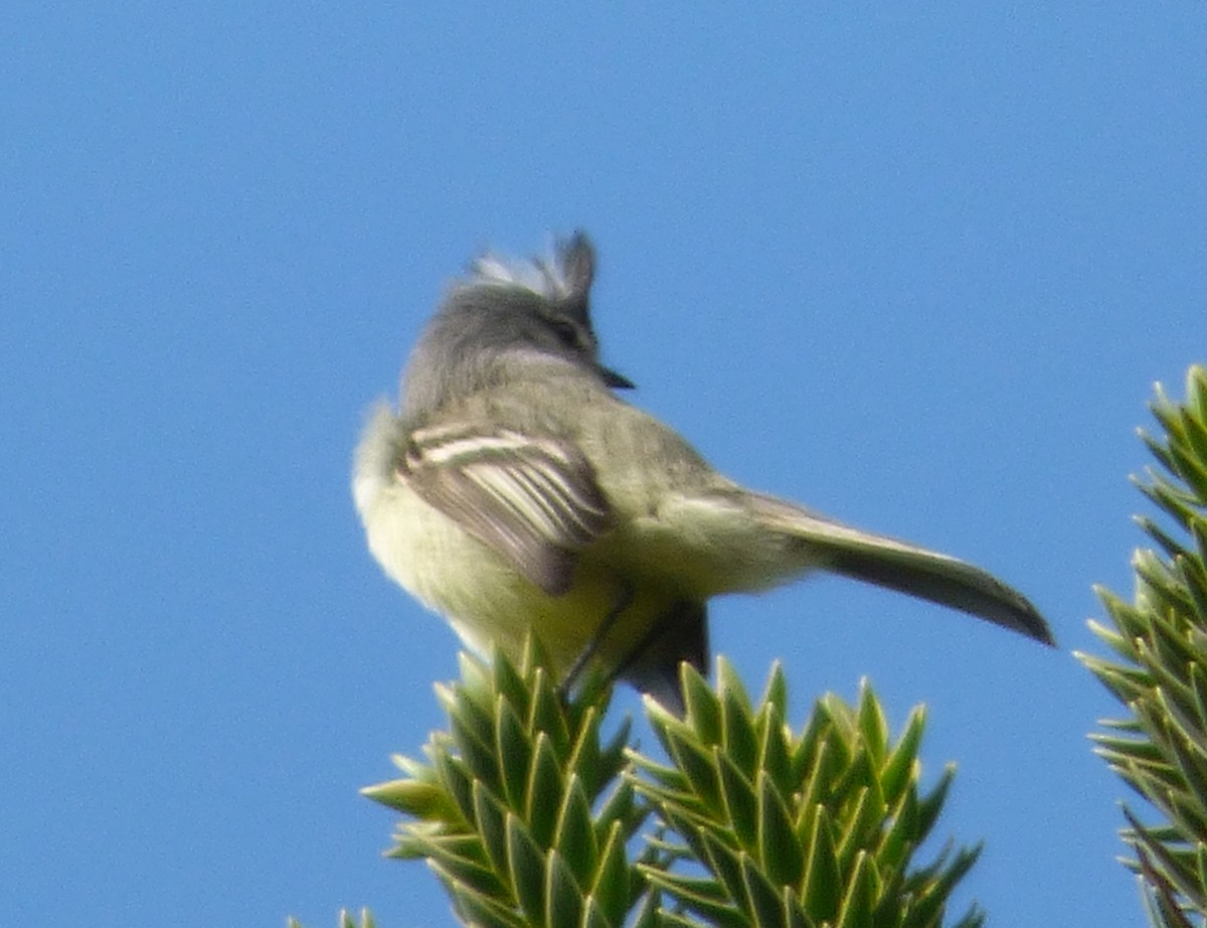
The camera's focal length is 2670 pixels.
What's the range from the camera to the bird at pixel (589, 498)? Report lengths in millimeters.
Approx. 349 millimeters
